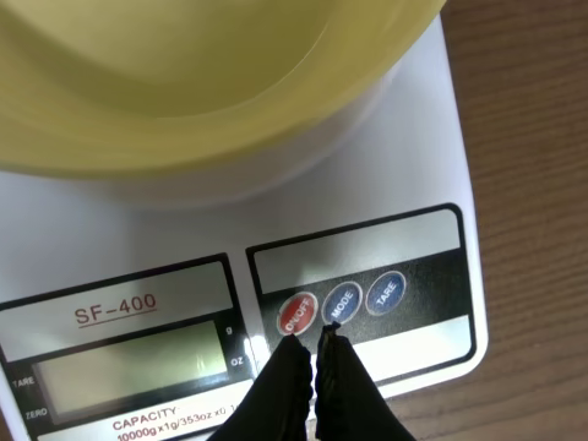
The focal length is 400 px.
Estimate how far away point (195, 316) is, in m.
0.12
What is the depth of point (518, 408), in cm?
15.6
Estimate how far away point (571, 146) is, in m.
0.15
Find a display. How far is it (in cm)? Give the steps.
Pixel: (94, 377)
Edges: (44, 393), (221, 346)
Apparent size = sqrt((221 - 44)^2 + (393 - 346)^2) = 183 px
True size: about 5.2 cm
Distance from the camera = focal length * true size / apparent size = 400 * 5.2 / 183 = 11.4 cm
